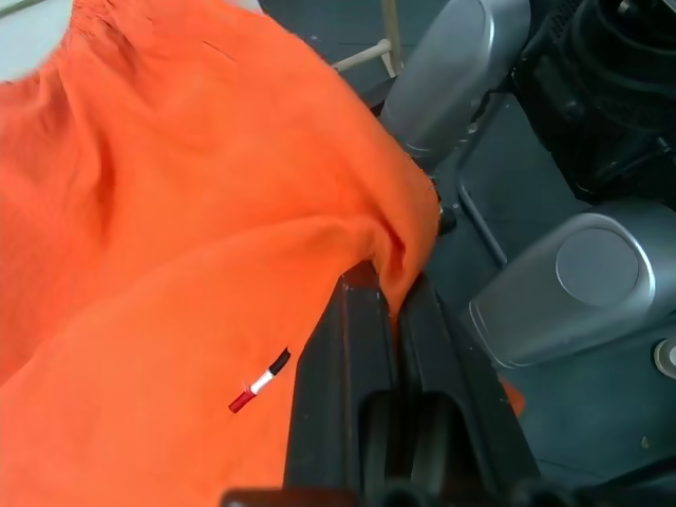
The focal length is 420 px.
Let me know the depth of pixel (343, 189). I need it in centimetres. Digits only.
10.0
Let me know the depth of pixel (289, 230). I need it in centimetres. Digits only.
10.9
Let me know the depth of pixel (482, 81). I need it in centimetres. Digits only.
36.1
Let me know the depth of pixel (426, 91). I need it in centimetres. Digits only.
39.4
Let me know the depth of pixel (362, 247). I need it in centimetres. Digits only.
8.7
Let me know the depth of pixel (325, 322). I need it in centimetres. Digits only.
7.3
